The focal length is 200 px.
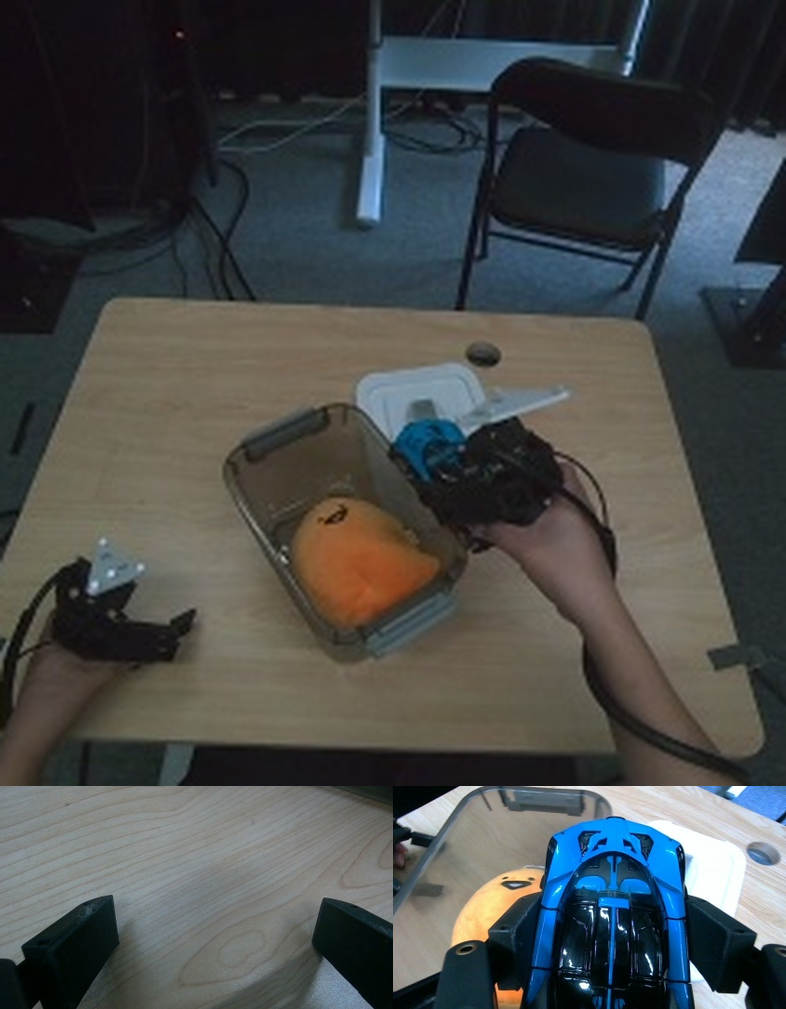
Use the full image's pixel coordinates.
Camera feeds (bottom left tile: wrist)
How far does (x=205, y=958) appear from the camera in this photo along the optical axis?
0.305 feet

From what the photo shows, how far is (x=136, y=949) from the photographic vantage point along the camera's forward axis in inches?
3.72

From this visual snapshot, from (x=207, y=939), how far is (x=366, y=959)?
5.9 cm

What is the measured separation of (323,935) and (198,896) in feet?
0.192

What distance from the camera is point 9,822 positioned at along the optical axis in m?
0.125

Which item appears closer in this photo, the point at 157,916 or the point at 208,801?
the point at 157,916

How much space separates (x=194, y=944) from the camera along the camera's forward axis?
96 millimetres

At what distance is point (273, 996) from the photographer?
8.6 cm

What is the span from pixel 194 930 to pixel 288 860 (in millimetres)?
68

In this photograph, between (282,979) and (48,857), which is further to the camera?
(48,857)

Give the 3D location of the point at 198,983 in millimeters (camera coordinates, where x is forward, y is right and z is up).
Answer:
(89, 1, -38)

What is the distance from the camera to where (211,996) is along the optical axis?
3.40 inches

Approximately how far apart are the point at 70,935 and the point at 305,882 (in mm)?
111

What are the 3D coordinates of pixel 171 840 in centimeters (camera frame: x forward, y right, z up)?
(12.1, -1.5, 3.5)

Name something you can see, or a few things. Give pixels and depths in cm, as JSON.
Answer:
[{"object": "table", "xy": [194, 855], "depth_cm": 11.7}]

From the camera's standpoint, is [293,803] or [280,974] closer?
[280,974]

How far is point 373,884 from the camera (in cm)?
10.9

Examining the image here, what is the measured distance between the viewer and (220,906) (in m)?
0.104
